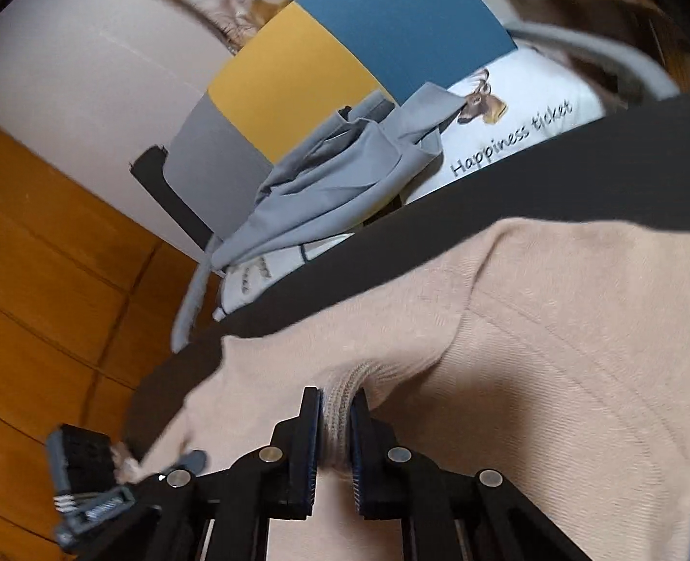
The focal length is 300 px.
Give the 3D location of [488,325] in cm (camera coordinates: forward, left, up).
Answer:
(15.6, -8.2, -2.4)

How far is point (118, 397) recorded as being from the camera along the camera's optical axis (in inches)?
34.52

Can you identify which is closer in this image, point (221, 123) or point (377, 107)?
point (377, 107)

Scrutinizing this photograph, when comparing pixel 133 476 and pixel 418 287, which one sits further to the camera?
pixel 133 476

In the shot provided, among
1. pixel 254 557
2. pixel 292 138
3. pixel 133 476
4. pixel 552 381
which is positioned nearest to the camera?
pixel 254 557

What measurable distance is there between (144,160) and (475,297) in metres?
1.260

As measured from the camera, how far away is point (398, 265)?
0.258 meters

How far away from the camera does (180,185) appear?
90.1 cm

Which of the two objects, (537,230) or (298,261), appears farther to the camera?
(298,261)

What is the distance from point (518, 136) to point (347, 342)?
1.500ft

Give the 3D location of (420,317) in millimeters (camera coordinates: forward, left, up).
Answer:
(180, -47, -22)

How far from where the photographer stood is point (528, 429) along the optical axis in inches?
4.49

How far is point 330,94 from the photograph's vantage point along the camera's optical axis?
2.112 ft

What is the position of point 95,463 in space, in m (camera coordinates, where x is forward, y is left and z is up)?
(0.165, 0.235, -0.163)

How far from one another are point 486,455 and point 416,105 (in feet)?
1.919

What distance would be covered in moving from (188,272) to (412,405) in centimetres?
157.9

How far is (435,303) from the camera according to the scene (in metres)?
0.180

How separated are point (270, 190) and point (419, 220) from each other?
621 millimetres

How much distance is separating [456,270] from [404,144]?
391 millimetres

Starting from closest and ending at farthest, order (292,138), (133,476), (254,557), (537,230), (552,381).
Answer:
(254,557) < (552,381) < (537,230) < (133,476) < (292,138)

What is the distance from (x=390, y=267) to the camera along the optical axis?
0.264m

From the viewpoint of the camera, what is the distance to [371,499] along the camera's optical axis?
5.7 centimetres

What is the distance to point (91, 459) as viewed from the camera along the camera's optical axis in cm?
16.4
